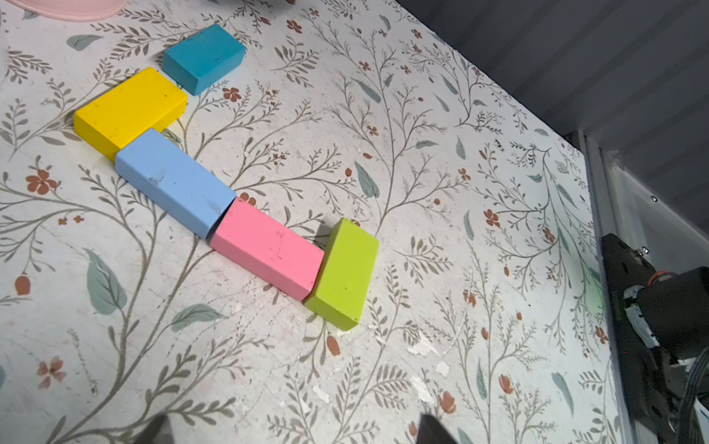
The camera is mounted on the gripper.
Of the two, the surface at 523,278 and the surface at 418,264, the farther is the surface at 523,278.
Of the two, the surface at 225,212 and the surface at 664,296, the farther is the surface at 664,296.
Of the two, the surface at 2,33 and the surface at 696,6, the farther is the surface at 696,6.
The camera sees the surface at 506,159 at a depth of 44.4 cm.
